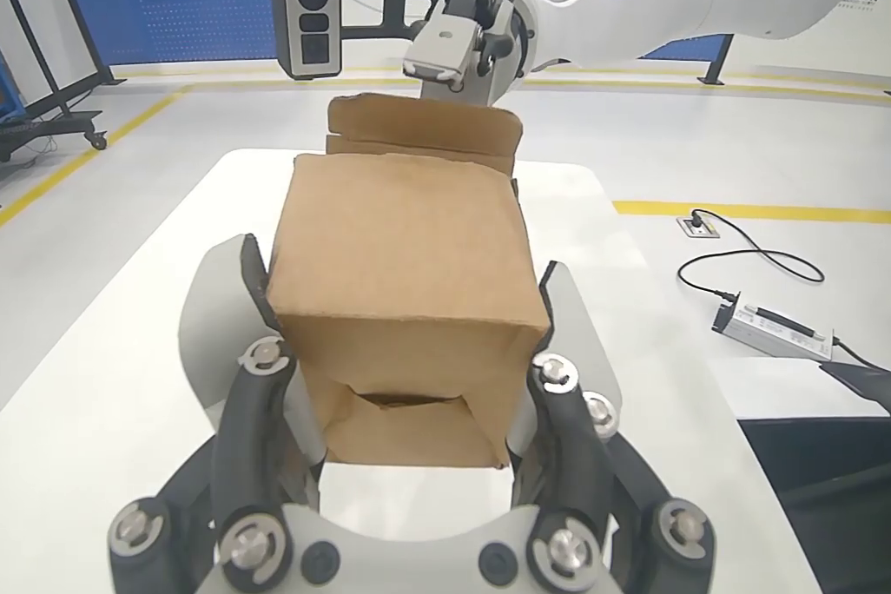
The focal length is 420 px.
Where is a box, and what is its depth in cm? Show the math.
Location: (406, 300)
Edge pixels: (270, 274), (537, 286)
Span in pixels = √((537 − 270)² + (286 − 274)²) = 267 px
Actual span ≈ 6.5 cm
Depth = focal length × actual span ÷ span in pixels = 420 × 6.5 ÷ 267 = 10.2 cm
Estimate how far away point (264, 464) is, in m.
0.071
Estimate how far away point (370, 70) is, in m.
2.966
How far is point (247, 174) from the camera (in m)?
0.619
